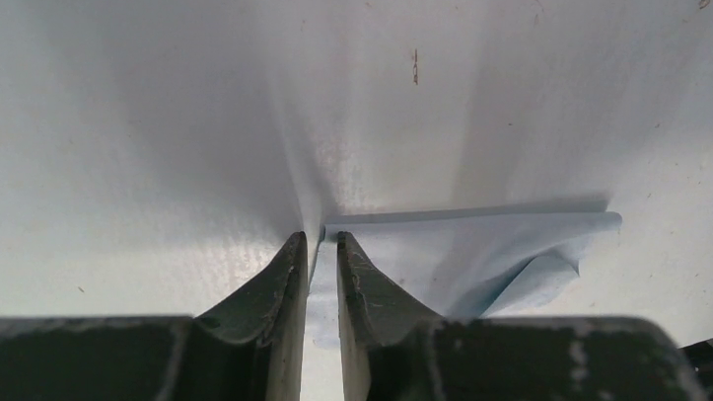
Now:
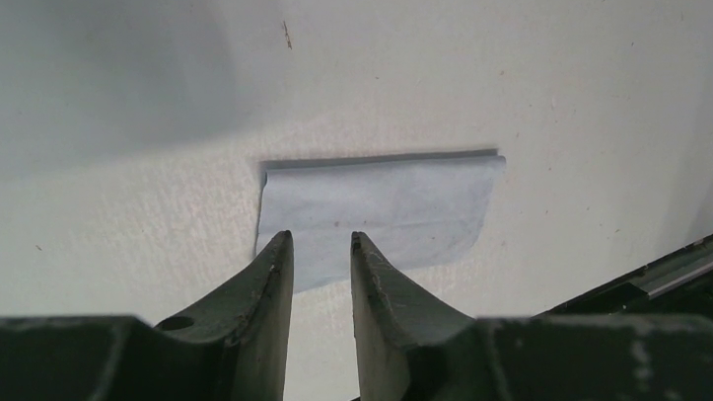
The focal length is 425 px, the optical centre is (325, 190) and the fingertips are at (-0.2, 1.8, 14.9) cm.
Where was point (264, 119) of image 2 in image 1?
[365, 164]
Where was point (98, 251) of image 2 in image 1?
[147, 295]
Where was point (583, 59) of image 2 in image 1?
out of view
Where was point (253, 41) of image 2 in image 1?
[373, 73]
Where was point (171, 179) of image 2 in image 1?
[242, 225]
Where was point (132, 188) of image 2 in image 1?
[195, 232]
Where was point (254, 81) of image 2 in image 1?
[363, 121]
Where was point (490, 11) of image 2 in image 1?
[671, 51]
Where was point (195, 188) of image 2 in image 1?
[269, 236]
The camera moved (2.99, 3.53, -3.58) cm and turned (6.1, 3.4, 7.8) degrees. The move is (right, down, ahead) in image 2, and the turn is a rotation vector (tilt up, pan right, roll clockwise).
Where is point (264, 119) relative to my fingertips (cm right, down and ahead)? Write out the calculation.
Same point in image 1: (365, 164)
Lens distortion: small
Without the rotation = (365, 164) rotated by (-6.1, -3.4, -7.8) degrees = (339, 206)
Disparity in y = 206 - 119 = 87 px
Pixels from centre = 206 - 190 = 16 px
Depth = (focal length * move down - pixels from centre * move ahead) / disparity = (425 * 3.53 - 16 * (-3.58)) / 87 = (1500.25 - (-57.28)) / 87 = 1557.53 / 87 = 17.9 cm
Right of the camera = (x - centre x) * depth / focal length = (264 - 325) * 17.9 / 425 = -2.6 cm
Down from the camera = (y - centre y) * depth / focal length = (119 - 190) * 17.9 / 425 = -3.0 cm
Offset = (right, down, depth) - fingertips = (-2.6, -3.0, 17.9) - (-0.2, 1.8, 14.9) = (-2.4, -4.8, 3.0) cm
Between the fingers? no
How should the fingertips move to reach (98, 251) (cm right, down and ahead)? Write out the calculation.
Same point in image 1: (147, 295)
Lens distortion: small
Without the rotation = (147, 295) rotated by (-6.1, -3.4, -7.8) degrees = (130, 375)
Disparity in y = 375 - 251 = 124 px
Pixels from centre = 375 - 190 = 185 px
Depth = (focal length * move down - pixels from centre * move ahead) / disparity = (425 * 3.53 - 185 * (-3.58)) / 124 = (1500.25 - (-662.3)) / 124 = 2162.55 / 124 = 17.4 cm
Right of the camera = (x - centre x) * depth / focal length = (98 - 325) * 17.4 / 425 = -9.3 cm
Down from the camera = (y - centre y) * depth / focal length = (251 - 190) * 17.4 / 425 = 2.5 cm
Offset = (right, down, depth) - fingertips = (-9.3, 2.5, 17.4) - (-0.2, 1.8, 14.9) = (-9.1, 0.7, 2.5) cm
Between the fingers? no
